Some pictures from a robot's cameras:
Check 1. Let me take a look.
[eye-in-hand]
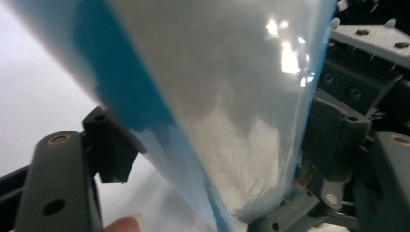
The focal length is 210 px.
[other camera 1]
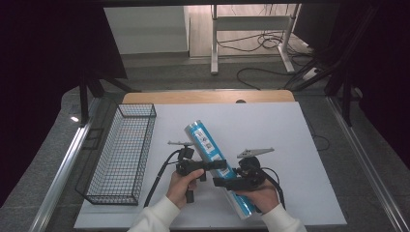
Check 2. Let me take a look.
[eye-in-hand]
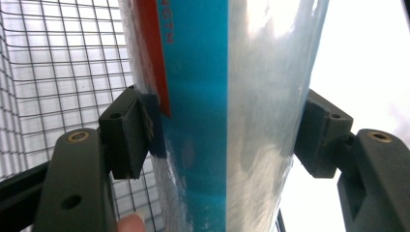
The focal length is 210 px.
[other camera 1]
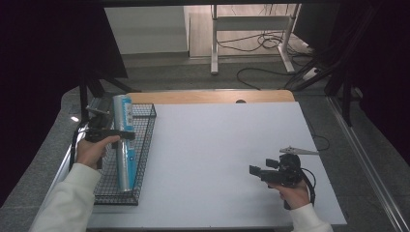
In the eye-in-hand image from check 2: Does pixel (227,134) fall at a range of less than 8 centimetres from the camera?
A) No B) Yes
B
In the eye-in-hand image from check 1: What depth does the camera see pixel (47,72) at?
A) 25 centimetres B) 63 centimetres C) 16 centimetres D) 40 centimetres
C
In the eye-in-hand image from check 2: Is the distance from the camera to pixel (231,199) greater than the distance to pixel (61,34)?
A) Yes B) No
B
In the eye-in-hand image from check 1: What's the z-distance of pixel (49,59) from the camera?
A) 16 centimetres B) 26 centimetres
A
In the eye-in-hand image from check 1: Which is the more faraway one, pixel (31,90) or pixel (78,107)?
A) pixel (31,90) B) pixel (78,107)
B
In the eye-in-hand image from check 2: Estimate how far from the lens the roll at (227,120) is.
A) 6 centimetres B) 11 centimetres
A
